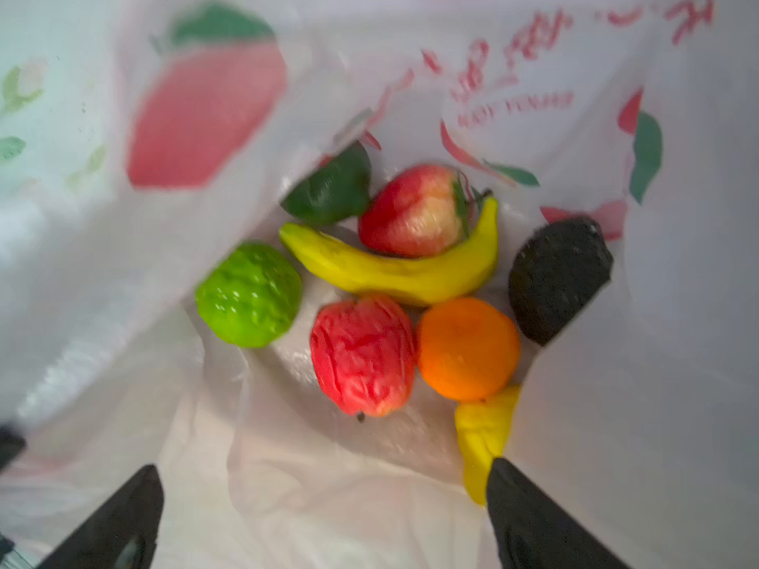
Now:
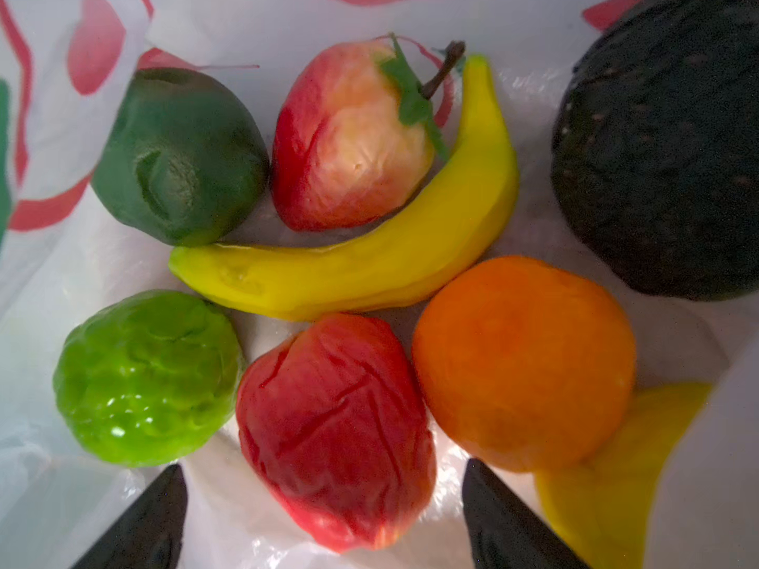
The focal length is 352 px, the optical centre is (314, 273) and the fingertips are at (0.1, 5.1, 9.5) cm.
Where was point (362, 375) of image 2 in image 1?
[397, 325]
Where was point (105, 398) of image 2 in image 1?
[240, 290]
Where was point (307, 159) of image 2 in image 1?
[402, 211]
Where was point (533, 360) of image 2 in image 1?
[477, 344]
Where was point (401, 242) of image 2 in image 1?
[430, 270]
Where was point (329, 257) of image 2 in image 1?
[388, 263]
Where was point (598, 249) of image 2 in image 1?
[517, 311]
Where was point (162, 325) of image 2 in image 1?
[279, 263]
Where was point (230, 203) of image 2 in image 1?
[347, 212]
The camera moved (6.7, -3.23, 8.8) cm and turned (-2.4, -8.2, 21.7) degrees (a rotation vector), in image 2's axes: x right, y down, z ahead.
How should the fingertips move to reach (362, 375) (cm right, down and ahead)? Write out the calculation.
In image 1: (397, 325)
Lens distortion: small
Without the rotation = (397, 325) rotated by (2.4, 8.2, -21.7) degrees = (462, 267)
Parallax in y = 267 - 375 = -108 px
Pixels from centre = 267 - 273 = -6 px
Depth = (focal length * move down - pixels from centre * move ahead) / parallax = (352 * (-3.23) - (-6) * 8.8) / (-108) = (-1136.96 - (-52.8)) / (-108) = -1084.16 / (-108) = 10.0 cm
Right of the camera ~ 1.4 cm
Down from the camera ~ 2.7 cm
Offset = (right, down, depth) - fingertips = (1.4, 2.7, 10.0) - (0.1, 5.1, 9.5) = (1.3, -2.4, 0.5) cm
If I closed now, would that point be between the fingertips? no
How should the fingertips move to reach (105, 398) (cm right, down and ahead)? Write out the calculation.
In image 1: (240, 290)
Lens distortion: small
Without the rotation = (240, 290) rotated by (2.4, 8.2, -21.7) degrees = (299, 292)
Parallax in x = 299 - 105 = 194 px
Pixels from centre = 299 - 314 = -15 px
Depth = (focal length * move right - pixels from centre * move ahead) / parallax = (352 * 6.7 - (-15) * 8.8) / 194 = (2358.4 - (-132)) / 194 = 2490.4 / 194 = 12.8 cm
Right of the camera ~ -7.6 cm
Down from the camera ~ 4.2 cm
Offset = (right, down, depth) - fingertips = (-7.6, 4.2, 12.8) - (0.1, 5.1, 9.5) = (-7.7, -0.9, 3.3) cm
If I closed now, would that point be between the fingertips? no
